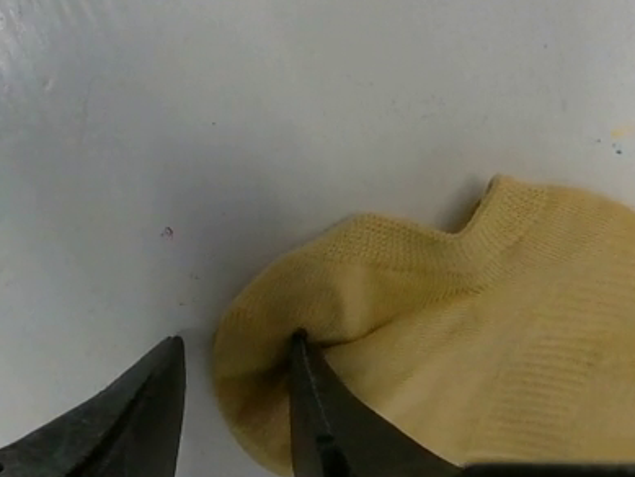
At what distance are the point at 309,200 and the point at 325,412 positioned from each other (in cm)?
5.6

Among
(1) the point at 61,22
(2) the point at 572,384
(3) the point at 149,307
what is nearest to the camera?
(1) the point at 61,22

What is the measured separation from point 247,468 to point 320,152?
0.269 feet

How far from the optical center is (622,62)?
0.146 metres

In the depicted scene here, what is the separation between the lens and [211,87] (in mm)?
130

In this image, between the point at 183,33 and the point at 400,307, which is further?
the point at 400,307

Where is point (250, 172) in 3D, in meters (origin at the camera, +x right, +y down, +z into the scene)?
(-0.014, -0.014, 0.137)

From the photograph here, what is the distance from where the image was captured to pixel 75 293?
137 millimetres

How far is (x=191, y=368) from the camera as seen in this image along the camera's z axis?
14.9 cm

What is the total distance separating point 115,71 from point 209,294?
5.2cm

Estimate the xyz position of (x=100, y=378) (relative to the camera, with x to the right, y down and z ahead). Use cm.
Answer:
(-5.1, 3.3, 14.5)

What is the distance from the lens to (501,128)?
0.145 meters

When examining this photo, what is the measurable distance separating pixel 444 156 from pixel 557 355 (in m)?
0.061

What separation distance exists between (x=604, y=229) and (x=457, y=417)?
0.058 metres

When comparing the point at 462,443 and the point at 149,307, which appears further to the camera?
the point at 462,443

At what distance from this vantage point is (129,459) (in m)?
0.087

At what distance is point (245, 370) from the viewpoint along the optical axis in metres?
0.151

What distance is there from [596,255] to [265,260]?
78 mm

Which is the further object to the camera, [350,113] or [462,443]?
[462,443]

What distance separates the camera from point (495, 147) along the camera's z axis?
14.7 centimetres

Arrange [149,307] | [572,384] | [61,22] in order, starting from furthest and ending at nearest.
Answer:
[572,384]
[149,307]
[61,22]

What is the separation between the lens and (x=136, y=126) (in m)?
0.130

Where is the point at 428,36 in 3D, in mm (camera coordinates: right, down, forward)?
(22, -41, 136)
